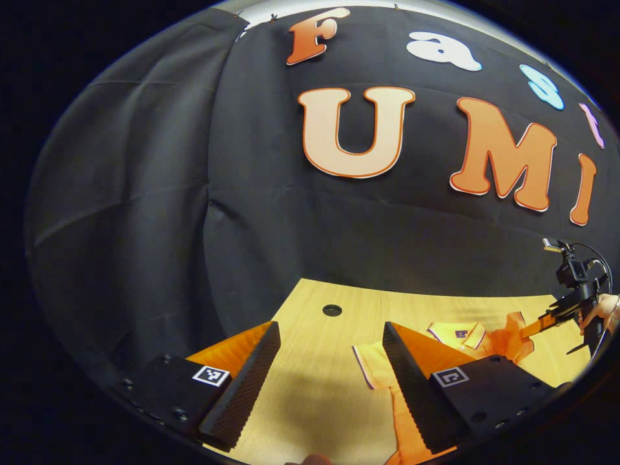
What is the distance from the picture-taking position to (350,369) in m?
0.339

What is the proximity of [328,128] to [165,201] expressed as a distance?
20.42 inches

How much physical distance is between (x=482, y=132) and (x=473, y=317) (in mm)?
618

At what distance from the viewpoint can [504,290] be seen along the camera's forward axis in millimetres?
480

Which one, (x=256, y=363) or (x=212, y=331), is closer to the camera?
(x=256, y=363)

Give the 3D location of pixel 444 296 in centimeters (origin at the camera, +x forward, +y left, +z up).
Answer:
(57.8, -46.5, -25.2)

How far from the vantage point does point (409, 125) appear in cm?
43.9

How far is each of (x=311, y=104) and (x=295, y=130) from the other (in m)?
0.110

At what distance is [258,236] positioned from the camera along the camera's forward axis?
67.0cm

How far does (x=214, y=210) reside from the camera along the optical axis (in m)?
0.622

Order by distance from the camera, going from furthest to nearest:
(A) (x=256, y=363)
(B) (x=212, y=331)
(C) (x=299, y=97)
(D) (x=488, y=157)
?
1. (B) (x=212, y=331)
2. (C) (x=299, y=97)
3. (D) (x=488, y=157)
4. (A) (x=256, y=363)

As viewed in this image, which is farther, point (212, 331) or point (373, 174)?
point (212, 331)

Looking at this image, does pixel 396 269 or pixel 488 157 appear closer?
pixel 488 157

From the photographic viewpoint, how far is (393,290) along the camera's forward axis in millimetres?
644

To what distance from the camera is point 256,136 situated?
577 mm

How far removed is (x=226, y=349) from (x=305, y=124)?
64.8cm

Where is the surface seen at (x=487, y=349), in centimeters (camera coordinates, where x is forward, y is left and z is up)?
(28.5, -43.2, -33.5)

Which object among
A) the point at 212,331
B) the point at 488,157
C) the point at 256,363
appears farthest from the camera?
the point at 212,331

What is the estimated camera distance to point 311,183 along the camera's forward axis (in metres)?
0.631

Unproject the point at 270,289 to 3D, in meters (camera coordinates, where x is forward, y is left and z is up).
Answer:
(0.736, 0.149, -0.237)

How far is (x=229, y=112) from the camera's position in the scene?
528mm

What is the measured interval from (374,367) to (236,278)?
54.9cm

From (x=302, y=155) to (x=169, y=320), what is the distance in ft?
2.389
